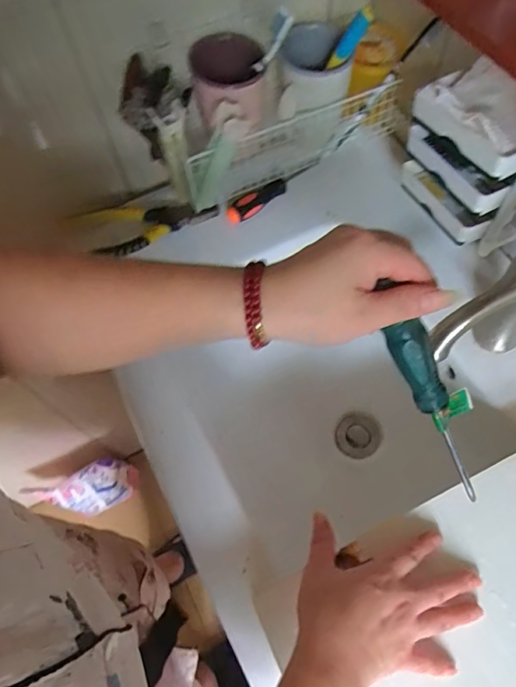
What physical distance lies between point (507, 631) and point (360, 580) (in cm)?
14.1

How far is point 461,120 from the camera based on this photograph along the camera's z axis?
42.9cm

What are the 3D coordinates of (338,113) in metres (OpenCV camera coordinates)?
(0.091, -0.252, 0.518)

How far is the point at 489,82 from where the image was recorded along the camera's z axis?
0.430 meters

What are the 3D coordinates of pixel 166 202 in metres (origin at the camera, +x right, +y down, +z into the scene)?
(-0.118, -0.182, 0.626)

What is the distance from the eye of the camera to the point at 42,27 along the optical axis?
43.0cm

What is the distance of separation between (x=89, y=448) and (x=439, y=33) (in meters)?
1.088

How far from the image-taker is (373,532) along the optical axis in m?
0.406

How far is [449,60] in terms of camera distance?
0.498 m

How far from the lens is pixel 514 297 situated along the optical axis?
1.346 ft

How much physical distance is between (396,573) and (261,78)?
477mm

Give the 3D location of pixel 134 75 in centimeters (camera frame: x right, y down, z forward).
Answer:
(-12.7, -27.7, 50.8)

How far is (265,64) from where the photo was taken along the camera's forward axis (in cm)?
46.7

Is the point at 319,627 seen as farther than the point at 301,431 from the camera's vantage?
No

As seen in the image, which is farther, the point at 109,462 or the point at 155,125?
the point at 109,462

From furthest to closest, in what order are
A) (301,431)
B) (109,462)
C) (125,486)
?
(125,486), (109,462), (301,431)

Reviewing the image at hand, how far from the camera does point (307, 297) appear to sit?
26.7 cm

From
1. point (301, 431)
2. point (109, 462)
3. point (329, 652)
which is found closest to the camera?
point (329, 652)

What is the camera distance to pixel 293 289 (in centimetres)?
26.8

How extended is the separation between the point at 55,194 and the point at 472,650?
76.1cm

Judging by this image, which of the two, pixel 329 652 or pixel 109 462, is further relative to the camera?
pixel 109 462

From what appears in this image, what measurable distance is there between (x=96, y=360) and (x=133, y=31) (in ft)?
1.121

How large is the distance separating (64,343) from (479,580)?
14.67 inches
